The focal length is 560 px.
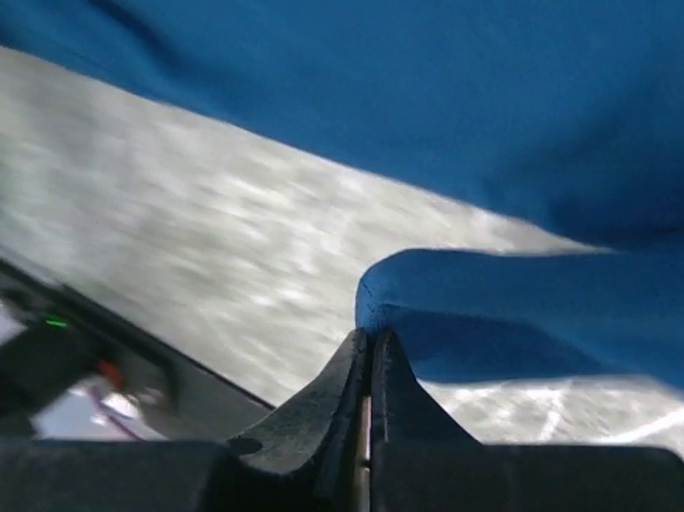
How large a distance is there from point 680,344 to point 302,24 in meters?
0.164

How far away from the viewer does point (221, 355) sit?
37.1cm

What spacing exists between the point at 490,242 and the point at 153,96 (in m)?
0.162

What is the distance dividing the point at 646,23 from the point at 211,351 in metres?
0.313

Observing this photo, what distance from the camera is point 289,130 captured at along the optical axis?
229 millimetres

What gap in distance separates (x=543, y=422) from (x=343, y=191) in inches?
5.37

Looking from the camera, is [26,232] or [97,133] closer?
[97,133]

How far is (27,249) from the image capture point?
448mm

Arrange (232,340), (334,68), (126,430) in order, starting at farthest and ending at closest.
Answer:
(126,430) → (232,340) → (334,68)

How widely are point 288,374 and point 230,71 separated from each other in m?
0.182

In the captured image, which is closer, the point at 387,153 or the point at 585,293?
the point at 585,293

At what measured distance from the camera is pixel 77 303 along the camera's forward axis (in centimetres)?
44.5

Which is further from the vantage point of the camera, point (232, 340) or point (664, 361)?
point (232, 340)

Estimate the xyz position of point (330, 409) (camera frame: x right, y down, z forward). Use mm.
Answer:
(-2, 25, 90)

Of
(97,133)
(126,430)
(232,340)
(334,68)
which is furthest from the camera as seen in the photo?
(126,430)

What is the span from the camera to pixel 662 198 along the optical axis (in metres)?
0.160

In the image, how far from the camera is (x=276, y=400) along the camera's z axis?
0.365 meters

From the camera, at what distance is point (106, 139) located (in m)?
0.309

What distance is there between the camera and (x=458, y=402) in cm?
26.7

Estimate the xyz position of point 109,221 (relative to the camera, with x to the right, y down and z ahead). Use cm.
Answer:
(-14.1, -2.1, 35.4)

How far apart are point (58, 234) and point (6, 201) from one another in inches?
2.06

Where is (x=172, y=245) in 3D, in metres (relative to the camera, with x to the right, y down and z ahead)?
(-0.097, -0.006, 0.331)

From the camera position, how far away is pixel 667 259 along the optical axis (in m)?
0.157
